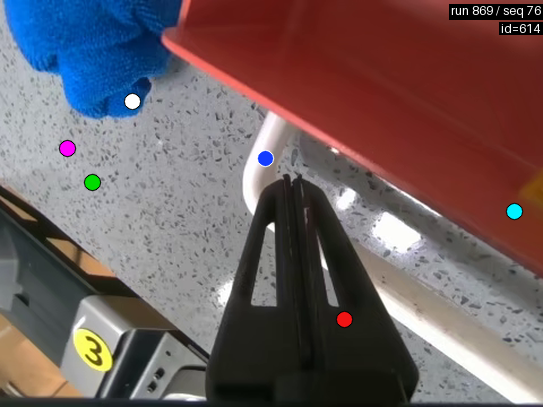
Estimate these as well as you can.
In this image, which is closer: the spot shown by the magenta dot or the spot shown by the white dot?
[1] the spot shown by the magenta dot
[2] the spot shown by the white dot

[2] the spot shown by the white dot

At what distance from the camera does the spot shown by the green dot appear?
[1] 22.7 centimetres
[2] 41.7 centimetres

[1] 22.7 centimetres

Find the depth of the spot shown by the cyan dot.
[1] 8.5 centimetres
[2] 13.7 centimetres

[1] 8.5 centimetres

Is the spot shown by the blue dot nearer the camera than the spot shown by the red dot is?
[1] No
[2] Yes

[1] No

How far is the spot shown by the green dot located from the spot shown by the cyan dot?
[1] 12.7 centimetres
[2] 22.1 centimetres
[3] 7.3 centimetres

[2] 22.1 centimetres

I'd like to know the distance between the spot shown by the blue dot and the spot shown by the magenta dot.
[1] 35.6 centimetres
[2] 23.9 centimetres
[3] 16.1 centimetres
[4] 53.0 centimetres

[3] 16.1 centimetres

